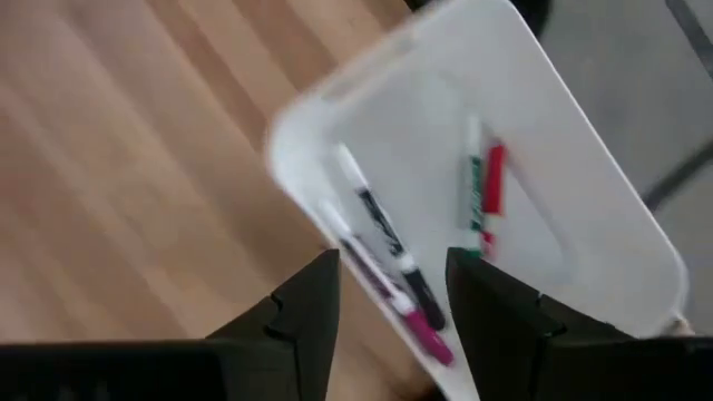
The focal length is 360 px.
1. Of the corner tray at pixel <579, 156> and the black marker at pixel <373, 217>, which is a longer way from the camera? Reply in plain English.
That's the black marker.
2. As seen in the photo, which lies farther from the camera: pixel <370, 325> or pixel <576, 154>? Reply in plain English.
Pixel <370, 325>, by depth.
3. distance from camera to pixel <595, 183>? Reply in plain English.
About 0.19m from the camera.
4. How much distance separates the camera from the red marker at pixel <494, 183>? Reply in plain English.
Somewhere near 0.23m.
5. What's the straight distance from pixel <85, 264> over to the red marker at pixel <494, 183>? Reply in plain English.
approx 0.26m
6. What is the depth value of pixel <446, 120>? Reply in plain English.
0.24m, roughly.
7. Judge whether pixel <319, 62> lies more than 0.35m away from the camera. True or false?
False.
8. Depth reading at pixel <130, 231>? Reply in plain English.
0.22m from the camera.
